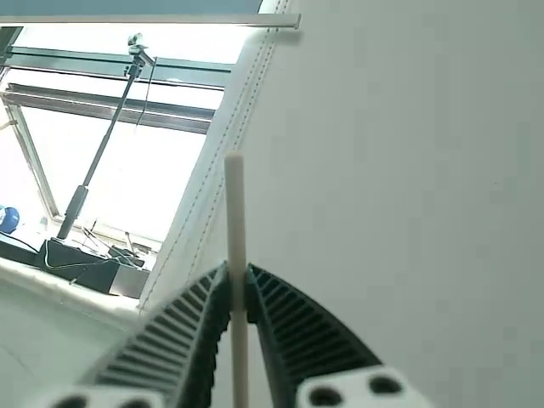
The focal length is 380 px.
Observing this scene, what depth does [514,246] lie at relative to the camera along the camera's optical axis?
49.2 cm

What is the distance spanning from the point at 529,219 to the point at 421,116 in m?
0.211

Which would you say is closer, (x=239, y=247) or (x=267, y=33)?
(x=239, y=247)

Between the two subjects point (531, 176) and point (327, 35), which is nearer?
point (531, 176)

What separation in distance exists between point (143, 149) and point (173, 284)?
54.1cm

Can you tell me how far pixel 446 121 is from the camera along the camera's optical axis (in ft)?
1.901

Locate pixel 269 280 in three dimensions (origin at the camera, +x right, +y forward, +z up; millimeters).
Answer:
(0, 116, -22)

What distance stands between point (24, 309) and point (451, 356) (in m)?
0.711

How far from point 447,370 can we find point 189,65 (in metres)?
0.900

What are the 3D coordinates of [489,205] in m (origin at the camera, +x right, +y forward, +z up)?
(0.294, 0.519, 0.002)

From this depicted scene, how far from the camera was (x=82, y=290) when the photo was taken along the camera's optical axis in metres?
0.670

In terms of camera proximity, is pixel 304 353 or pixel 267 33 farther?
pixel 267 33

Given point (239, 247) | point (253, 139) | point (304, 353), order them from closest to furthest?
point (304, 353) → point (239, 247) → point (253, 139)

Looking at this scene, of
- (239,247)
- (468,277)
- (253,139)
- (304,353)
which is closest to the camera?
(304,353)

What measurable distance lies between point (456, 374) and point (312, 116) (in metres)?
0.430

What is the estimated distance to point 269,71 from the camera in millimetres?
714

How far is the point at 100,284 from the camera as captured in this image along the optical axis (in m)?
0.690

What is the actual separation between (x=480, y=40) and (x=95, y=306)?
75.6cm

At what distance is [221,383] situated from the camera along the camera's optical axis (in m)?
0.543

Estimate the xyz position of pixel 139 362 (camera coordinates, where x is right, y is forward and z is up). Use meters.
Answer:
(-0.028, 0.083, -0.034)

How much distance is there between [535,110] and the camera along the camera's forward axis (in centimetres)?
54.4

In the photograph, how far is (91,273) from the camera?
0.703m

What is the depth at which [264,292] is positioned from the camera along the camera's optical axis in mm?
112
